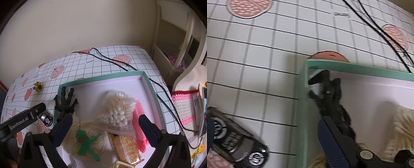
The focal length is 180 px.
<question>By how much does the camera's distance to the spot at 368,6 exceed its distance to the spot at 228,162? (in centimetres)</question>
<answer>Relative to the spot at 228,162, the spot at 368,6 is further back by 18.0 cm.</answer>
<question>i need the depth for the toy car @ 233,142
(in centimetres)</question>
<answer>Looking through the camera, the toy car @ 233,142 is about 12.8 cm away.</answer>
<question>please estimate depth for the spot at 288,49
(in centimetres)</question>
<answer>The picture puts the spot at 288,49 at a depth of 21.4 cm.</answer>
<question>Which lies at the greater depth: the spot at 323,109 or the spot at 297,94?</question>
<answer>Comparing the spot at 323,109 with the spot at 297,94, the object at greater depth is the spot at 297,94.</answer>
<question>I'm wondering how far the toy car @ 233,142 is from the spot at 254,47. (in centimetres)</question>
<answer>The direct distance between the spot at 254,47 and the toy car @ 233,142 works out to 11.5 cm.</answer>
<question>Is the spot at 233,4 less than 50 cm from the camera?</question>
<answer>yes</answer>
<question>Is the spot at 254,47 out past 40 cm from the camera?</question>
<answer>no</answer>
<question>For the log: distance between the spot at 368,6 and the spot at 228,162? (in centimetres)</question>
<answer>A straight line from the spot at 368,6 to the spot at 228,162 would be 33.4 cm long.</answer>
